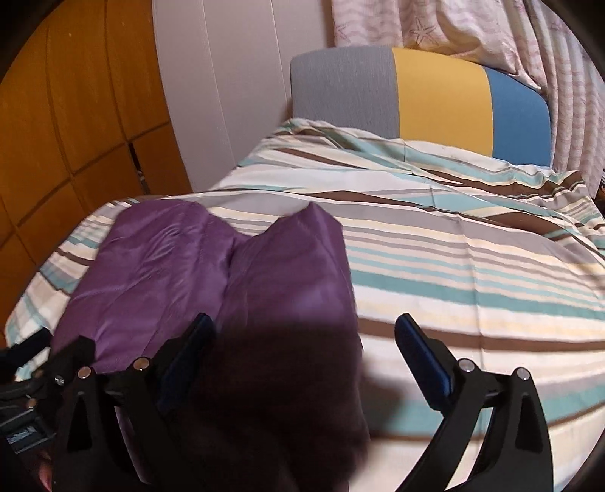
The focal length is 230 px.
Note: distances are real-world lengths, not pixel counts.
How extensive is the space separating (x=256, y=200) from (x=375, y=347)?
0.243 m

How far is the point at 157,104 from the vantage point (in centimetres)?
97.0

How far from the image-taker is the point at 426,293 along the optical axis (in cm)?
18.4

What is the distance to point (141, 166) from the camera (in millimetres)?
1004

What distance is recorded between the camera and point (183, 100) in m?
1.022

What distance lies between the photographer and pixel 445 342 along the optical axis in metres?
0.148

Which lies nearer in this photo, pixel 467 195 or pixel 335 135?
pixel 467 195

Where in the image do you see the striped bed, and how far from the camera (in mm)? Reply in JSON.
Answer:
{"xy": [472, 273], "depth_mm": 184}

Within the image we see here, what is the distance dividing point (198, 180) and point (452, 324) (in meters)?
1.592

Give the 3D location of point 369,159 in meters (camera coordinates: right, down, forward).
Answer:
(0.163, -0.227, 0.519)

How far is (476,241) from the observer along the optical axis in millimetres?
208

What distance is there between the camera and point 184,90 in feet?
3.213

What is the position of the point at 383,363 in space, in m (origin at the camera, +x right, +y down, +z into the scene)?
(0.058, 0.079, 0.147)

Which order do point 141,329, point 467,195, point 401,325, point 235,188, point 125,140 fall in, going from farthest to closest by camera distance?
point 125,140 → point 235,188 → point 467,195 → point 141,329 → point 401,325

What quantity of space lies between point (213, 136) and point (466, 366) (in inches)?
56.30

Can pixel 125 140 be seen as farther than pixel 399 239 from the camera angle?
Yes

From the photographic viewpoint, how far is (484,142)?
1.720ft

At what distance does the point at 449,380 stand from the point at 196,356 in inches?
4.04
